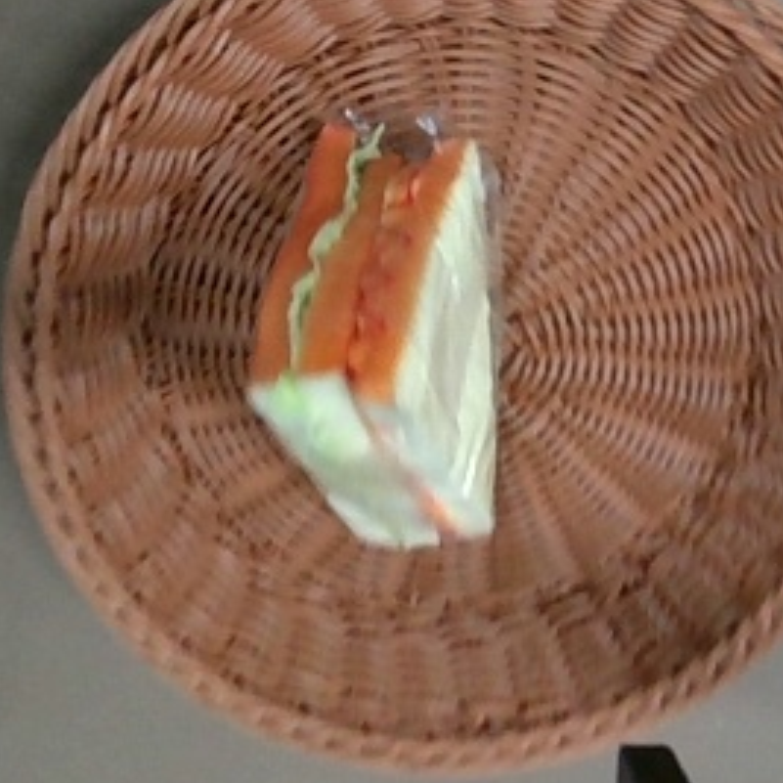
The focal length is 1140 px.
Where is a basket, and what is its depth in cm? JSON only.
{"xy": [766, 183], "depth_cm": 38.7}
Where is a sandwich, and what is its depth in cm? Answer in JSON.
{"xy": [379, 338], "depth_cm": 28.6}
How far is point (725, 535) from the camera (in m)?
0.412
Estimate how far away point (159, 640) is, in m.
0.377
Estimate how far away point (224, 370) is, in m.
0.395
